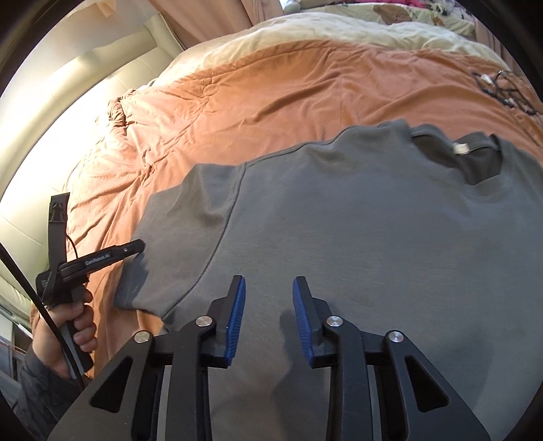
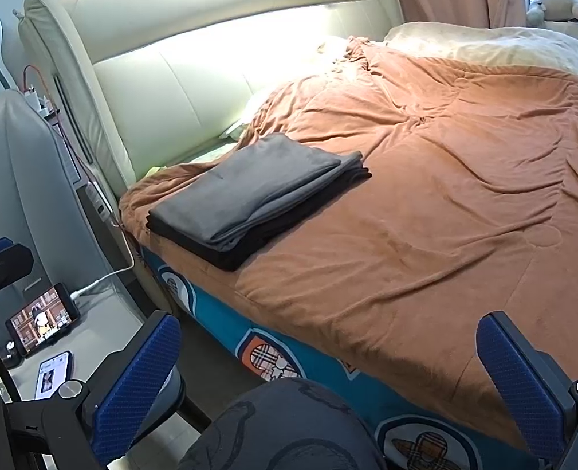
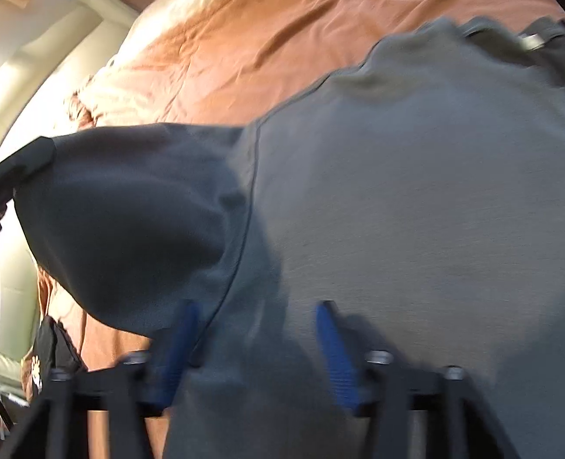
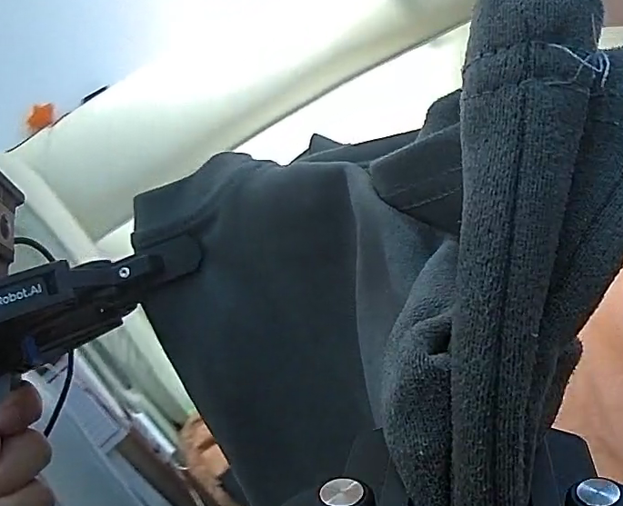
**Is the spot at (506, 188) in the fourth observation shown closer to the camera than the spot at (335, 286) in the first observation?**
yes

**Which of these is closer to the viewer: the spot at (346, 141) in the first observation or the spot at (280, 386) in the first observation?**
the spot at (280, 386) in the first observation

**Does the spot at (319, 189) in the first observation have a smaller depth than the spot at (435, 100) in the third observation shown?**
no

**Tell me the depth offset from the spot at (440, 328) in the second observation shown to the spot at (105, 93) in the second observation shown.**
approx. 547 millimetres

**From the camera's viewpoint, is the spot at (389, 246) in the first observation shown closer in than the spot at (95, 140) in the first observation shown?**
yes

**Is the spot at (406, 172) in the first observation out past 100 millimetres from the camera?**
yes

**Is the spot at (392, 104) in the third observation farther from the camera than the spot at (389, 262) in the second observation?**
no

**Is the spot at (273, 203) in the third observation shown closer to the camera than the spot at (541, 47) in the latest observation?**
no

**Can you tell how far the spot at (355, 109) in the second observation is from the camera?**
approx. 997 millimetres

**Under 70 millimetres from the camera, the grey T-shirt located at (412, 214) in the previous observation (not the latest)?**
no

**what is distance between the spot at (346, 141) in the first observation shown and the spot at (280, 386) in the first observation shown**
approx. 234 millimetres

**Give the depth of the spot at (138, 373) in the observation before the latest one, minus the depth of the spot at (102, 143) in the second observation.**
-864 millimetres

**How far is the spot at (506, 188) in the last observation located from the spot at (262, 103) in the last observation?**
approx. 1244 millimetres

